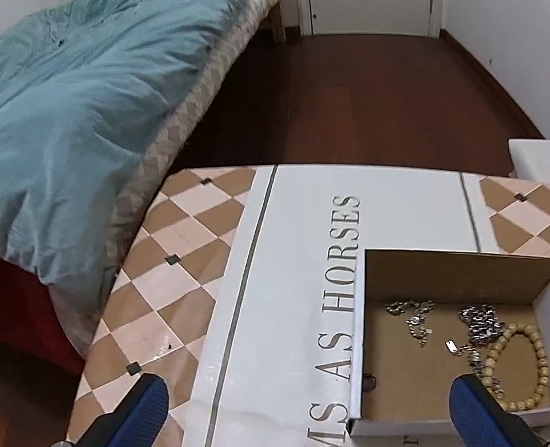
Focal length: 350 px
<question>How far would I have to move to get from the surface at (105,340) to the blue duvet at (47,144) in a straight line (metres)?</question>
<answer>distance from the surface at (105,340) to the blue duvet at (47,144) is roughly 0.23m</answer>
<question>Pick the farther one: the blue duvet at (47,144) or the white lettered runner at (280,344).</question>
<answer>Between the white lettered runner at (280,344) and the blue duvet at (47,144), the one that lies farther from the camera is the blue duvet.</answer>
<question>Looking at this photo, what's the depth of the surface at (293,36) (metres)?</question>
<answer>From where the picture was taken, the surface at (293,36) is about 2.16m away.</answer>
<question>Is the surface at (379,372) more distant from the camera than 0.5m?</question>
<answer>No.</answer>
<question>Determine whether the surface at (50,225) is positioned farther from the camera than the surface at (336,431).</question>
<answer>Yes.</answer>
